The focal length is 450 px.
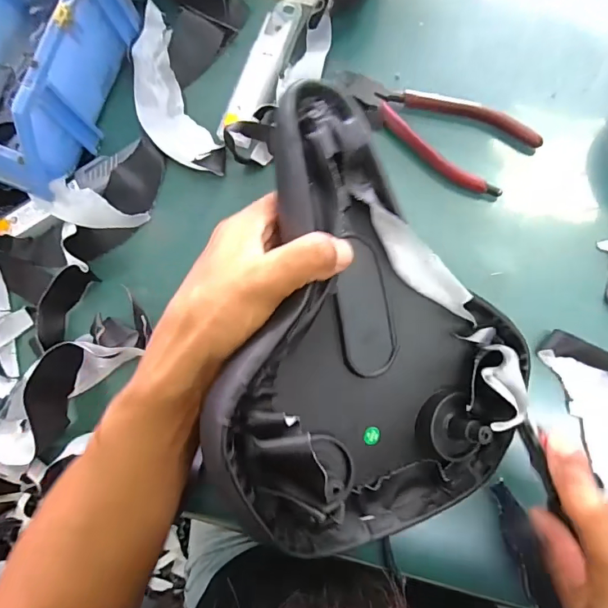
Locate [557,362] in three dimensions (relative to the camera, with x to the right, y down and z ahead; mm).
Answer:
(172, 41, 302)

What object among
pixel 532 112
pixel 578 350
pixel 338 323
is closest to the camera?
pixel 338 323

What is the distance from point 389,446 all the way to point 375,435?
1.5cm

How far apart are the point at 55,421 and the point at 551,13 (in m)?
0.47

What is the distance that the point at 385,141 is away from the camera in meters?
0.34

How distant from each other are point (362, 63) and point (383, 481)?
1.008 ft

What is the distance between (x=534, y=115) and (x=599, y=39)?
77 millimetres

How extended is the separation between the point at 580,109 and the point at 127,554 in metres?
0.42

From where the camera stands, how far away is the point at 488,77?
34.3 cm

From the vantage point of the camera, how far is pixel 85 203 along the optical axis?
1.124ft

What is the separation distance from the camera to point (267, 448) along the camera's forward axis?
0.627 ft

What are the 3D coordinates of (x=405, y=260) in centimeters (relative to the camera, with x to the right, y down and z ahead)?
(5.4, -2.3, 24.0)

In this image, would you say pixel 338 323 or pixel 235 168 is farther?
pixel 235 168

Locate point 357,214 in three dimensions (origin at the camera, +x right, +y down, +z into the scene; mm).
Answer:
(30, -49, 249)

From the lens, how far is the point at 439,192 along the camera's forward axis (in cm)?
33.2

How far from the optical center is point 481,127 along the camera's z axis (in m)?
0.33

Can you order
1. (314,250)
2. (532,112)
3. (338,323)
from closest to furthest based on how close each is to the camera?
(314,250) → (338,323) → (532,112)

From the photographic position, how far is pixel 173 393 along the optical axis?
8.44 inches

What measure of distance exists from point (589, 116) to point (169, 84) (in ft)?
1.05

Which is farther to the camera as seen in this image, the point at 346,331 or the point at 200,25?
the point at 200,25

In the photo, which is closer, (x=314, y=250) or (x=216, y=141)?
(x=314, y=250)

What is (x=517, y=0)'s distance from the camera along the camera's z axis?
351 mm

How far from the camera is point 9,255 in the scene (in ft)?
1.14
